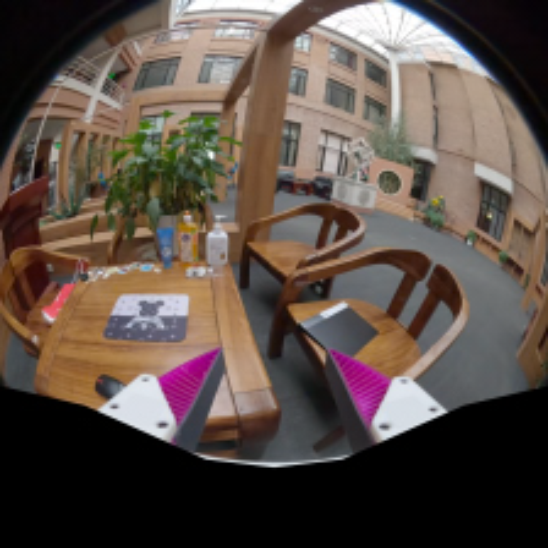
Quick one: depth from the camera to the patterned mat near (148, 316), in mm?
The patterned mat near (148, 316) sits about 525 millimeters away.

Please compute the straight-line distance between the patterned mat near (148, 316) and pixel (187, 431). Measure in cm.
That's roughly 56.0 centimeters.

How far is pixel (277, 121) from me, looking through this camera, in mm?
Approximately 1505 millimeters.

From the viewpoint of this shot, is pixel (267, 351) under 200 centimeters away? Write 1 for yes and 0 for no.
1

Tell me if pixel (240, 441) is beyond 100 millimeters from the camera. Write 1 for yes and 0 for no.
1

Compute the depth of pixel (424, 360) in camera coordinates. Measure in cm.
It's 48.9 centimeters away.

